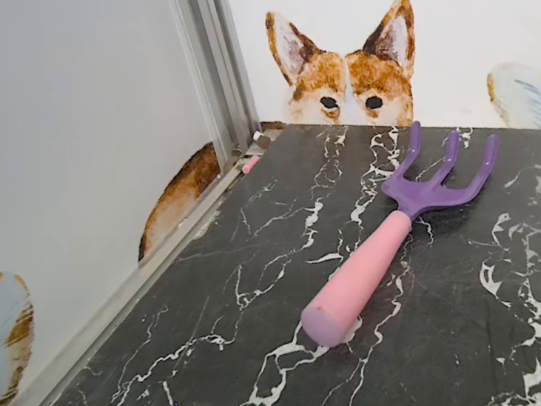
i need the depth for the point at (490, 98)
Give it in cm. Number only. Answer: 43.7
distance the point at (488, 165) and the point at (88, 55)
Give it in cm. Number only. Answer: 29.8
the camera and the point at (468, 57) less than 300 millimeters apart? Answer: No.
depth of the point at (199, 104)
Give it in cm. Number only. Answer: 51.5
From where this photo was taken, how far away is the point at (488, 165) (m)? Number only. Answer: 0.357
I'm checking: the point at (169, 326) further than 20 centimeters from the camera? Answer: Yes.
